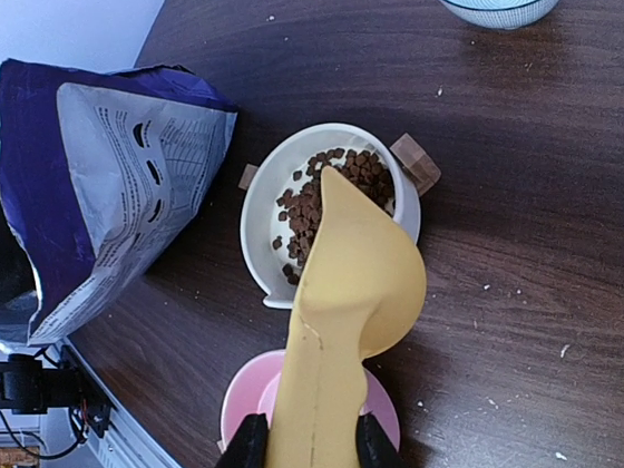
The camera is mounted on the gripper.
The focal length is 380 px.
**Question:** Which has the lower depth value, point (409, 405) or point (118, 135)?
**Answer:** point (118, 135)

**Question:** Which has the lower depth value, point (546, 342) or point (507, 33)?
**Answer:** point (546, 342)

**Question:** Which has the lower depth value, point (373, 272) or point (101, 420)?
**Answer:** point (373, 272)

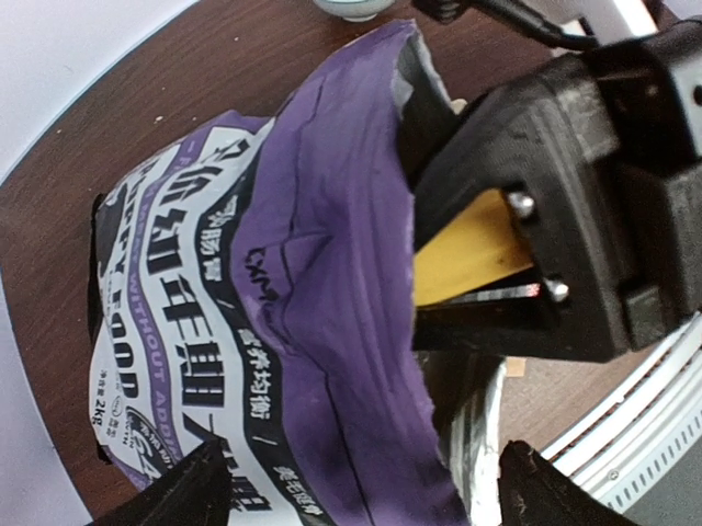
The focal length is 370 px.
**Question:** Which has the lower depth value, point (225, 377) or point (310, 238)?
**Answer:** point (310, 238)

**Question:** Which has the lower depth value, point (228, 145) or point (182, 346)?
**Answer:** point (182, 346)

**Question:** Which has the lower depth value, point (330, 431) or point (671, 301)?
**Answer:** point (671, 301)

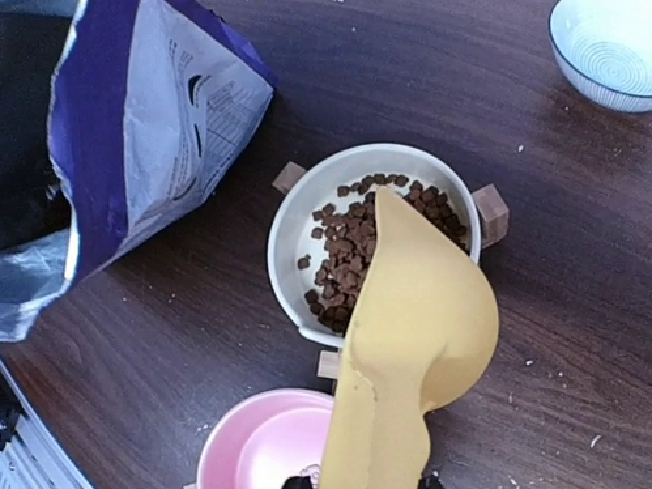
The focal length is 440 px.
**Question:** Which has the lower depth value, point (578, 32) or point (600, 398)?
**Answer:** point (600, 398)

**Question:** Which has the lower depth value, point (136, 58) or point (495, 336)?
**Answer:** point (495, 336)

**Question:** Which has the lower depth value, point (81, 204) or point (572, 247)?
**Answer:** point (81, 204)

